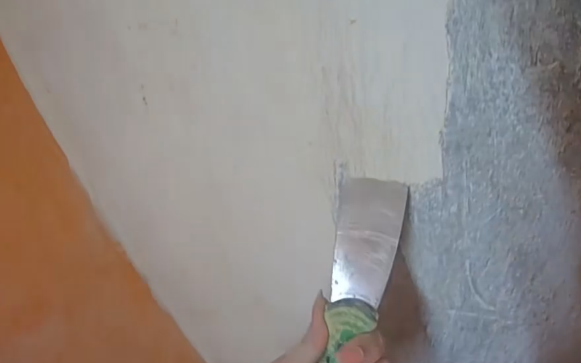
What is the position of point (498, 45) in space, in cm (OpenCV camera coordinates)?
(10.0, -6.9, 17.1)

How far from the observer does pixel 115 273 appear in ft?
1.27

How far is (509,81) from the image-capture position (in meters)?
0.18

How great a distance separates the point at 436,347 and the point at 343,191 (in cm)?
20.9

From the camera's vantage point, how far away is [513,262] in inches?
10.00

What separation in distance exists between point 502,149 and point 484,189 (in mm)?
31

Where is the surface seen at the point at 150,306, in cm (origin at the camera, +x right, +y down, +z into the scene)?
(-16.3, 14.2, 43.6)

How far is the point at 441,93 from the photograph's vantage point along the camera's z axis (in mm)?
199

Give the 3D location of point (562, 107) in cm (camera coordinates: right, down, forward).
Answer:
(14.1, -4.5, 17.6)

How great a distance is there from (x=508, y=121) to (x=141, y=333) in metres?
0.42

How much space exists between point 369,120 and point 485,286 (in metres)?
0.16

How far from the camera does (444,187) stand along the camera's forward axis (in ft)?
0.78

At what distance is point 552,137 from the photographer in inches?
7.43

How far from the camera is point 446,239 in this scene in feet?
0.86

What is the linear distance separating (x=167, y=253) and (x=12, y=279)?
0.15 meters

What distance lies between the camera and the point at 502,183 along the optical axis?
0.723 ft

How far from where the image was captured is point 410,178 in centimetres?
24.2
